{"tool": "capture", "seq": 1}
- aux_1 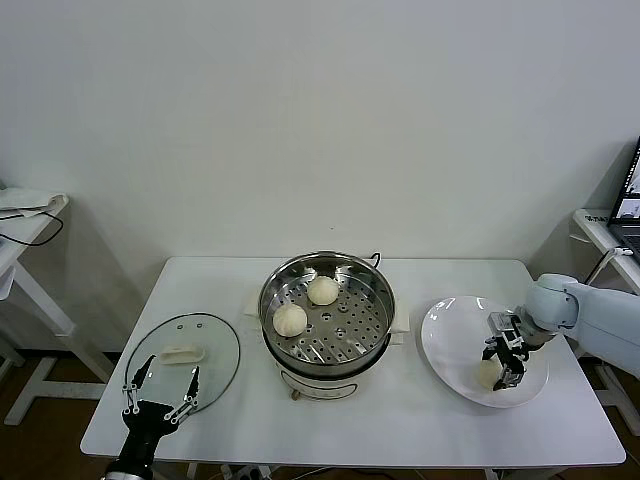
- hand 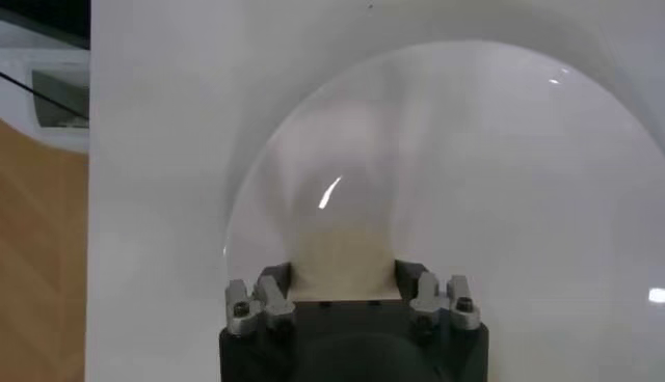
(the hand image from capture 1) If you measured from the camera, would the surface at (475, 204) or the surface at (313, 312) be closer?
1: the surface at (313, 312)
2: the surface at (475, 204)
1
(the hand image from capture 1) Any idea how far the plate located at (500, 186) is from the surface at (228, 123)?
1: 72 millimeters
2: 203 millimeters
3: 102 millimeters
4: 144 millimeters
2
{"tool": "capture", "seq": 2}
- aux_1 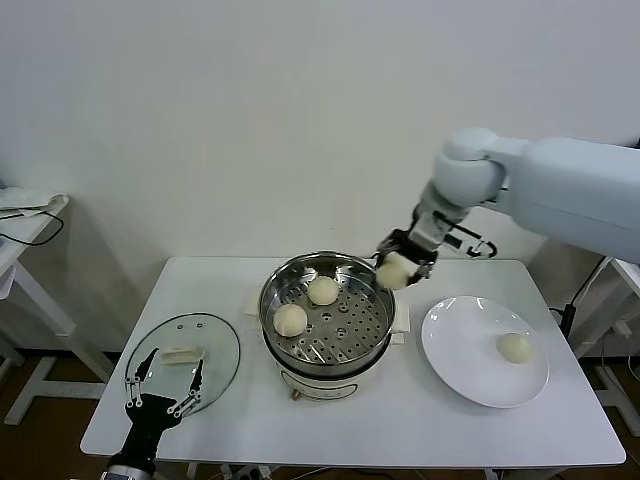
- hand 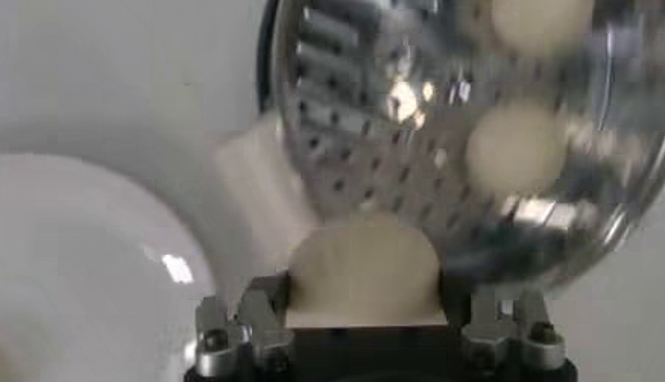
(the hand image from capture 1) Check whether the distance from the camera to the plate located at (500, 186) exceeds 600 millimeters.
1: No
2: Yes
1
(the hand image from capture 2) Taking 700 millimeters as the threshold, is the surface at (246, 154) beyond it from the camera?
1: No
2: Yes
1
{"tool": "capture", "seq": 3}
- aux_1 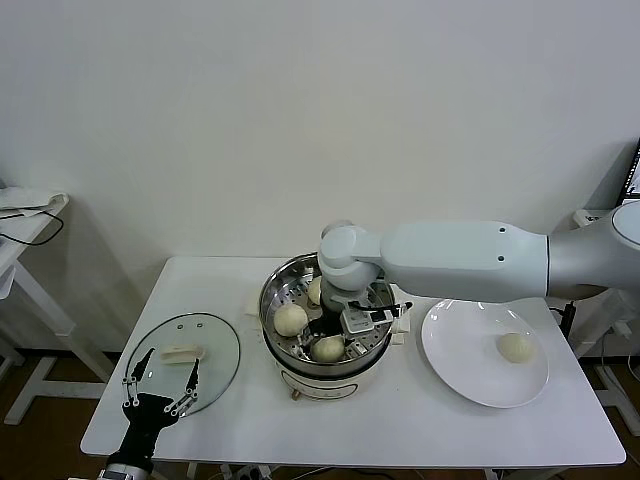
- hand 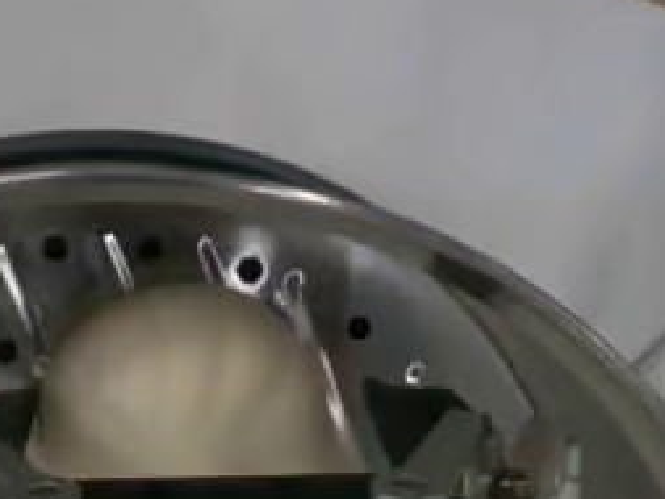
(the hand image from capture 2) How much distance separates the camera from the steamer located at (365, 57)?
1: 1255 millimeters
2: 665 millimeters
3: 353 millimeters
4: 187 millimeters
3
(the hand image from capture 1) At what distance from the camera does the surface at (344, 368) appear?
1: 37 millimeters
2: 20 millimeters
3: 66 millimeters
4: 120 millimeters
4
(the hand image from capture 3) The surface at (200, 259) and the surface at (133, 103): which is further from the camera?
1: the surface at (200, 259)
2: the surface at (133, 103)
2
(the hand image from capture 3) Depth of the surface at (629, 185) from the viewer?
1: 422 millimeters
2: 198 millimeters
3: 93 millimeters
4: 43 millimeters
1
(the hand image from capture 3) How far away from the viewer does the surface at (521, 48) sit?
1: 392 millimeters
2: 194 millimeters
1
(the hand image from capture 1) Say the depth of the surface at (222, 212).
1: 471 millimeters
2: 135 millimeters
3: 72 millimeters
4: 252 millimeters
4
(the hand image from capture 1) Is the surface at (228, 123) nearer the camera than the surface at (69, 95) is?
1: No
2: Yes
2
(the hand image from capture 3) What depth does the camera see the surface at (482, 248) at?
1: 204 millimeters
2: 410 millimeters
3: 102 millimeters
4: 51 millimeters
2
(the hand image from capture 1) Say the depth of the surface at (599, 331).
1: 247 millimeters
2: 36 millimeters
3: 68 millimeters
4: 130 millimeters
1
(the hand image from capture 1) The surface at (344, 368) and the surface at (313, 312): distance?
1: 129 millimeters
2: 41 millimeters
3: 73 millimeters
2
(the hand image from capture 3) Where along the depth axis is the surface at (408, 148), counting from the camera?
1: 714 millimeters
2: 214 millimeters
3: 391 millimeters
3
